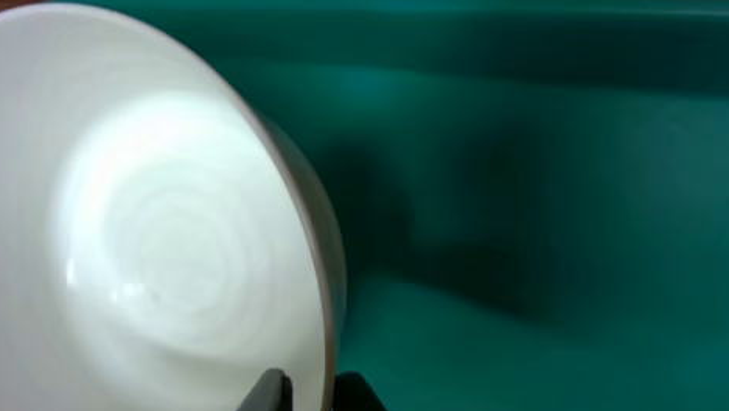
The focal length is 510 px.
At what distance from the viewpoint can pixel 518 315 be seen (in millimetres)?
121

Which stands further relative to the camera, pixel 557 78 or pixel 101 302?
pixel 101 302

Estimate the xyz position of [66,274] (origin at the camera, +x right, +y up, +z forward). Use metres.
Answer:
(-0.086, -0.020, 0.136)

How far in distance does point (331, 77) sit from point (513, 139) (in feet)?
0.153

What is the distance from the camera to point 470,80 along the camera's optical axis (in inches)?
4.68

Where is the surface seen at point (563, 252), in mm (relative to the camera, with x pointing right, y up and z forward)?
(44, -11, 117)

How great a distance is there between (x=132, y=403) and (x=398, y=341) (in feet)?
0.242

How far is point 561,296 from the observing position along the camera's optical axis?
0.118m

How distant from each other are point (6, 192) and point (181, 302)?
54mm

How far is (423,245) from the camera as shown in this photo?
4.96 inches

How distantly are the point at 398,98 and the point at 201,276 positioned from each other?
0.228 ft

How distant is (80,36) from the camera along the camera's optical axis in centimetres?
9.9

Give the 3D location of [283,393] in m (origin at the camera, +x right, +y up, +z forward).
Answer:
(-0.013, -0.031, 0.082)

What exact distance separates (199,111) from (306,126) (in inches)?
1.09

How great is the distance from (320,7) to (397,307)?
7.5 centimetres

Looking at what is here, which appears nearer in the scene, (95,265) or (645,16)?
(645,16)

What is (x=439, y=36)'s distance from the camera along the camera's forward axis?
0.372 ft

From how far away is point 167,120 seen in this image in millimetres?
123

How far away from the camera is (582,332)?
0.117 m

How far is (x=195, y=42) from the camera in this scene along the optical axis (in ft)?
0.447
